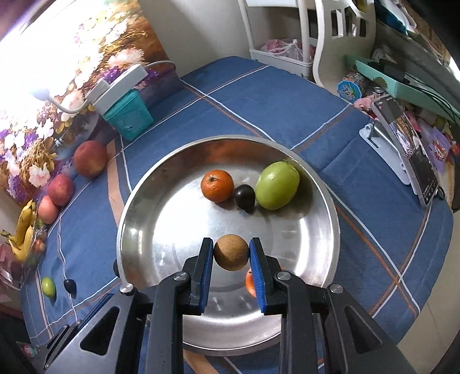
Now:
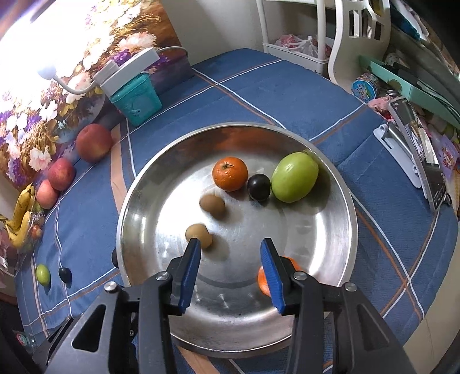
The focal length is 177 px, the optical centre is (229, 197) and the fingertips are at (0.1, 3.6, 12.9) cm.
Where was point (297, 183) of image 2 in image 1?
[279, 191]
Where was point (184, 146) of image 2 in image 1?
[174, 161]
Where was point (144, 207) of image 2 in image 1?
[140, 221]
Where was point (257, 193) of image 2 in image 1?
[242, 202]
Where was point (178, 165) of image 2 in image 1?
[170, 179]
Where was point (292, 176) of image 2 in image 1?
[274, 185]
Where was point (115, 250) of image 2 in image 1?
[116, 261]
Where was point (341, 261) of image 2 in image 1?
[325, 263]
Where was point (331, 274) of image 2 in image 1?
[316, 275]
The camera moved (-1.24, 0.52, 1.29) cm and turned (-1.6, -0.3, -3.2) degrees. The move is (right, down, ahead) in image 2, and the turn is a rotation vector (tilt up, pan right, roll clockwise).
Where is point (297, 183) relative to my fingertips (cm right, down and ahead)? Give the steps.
In image 1: (279, 191)
Lens distortion: too large to triangulate
Depth by eye ≈ 14.5 cm
Right of the camera ≈ 5.9 cm
Down from the camera ≈ -1.2 cm
From the fingertips = (right, down, depth) - fingertips = (5.9, -1.2, 14.5) - (0.1, 3.6, 12.9) = (5.8, -4.8, 1.6) cm
If I closed now, would that point be between the fingertips? no
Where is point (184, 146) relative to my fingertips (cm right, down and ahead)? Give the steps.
In image 1: (174, 161)
Lens distortion: small
Corrected for the turn = (174, 161) rotated by (1.6, 0.3, 3.2) degrees = (177, 153)
Disparity in x = 177 - 184 = -7 px, too small to triangulate
Depth by eye ≈ 19.8 cm
Right of the camera ≈ -5.3 cm
Down from the camera ≈ -6.0 cm
From the fingertips = (right, down, depth) - fingertips = (-5.3, -6.0, 19.8) - (0.1, 3.6, 12.9) = (-5.4, -9.6, 6.9) cm
If I closed now, would that point be between the fingertips? no
